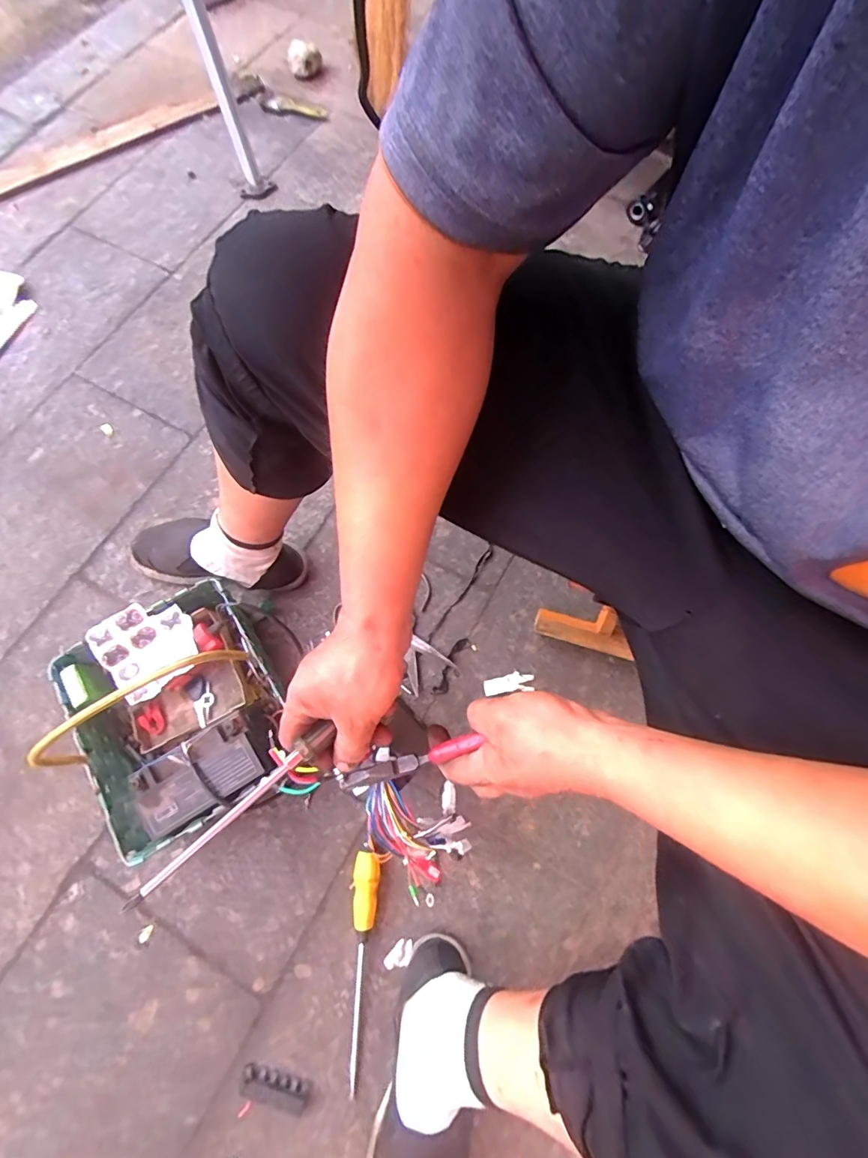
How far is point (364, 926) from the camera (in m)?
0.568
